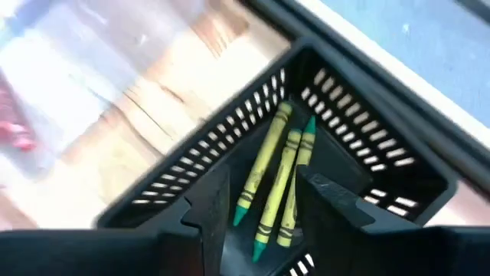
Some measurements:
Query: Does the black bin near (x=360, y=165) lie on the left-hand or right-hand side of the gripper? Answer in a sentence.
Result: Relative to my fingers, the black bin near (x=360, y=165) is on my right.
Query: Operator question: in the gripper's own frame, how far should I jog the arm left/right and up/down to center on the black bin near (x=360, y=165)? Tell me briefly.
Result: Go 7.2 cm right and 2.4 cm down.
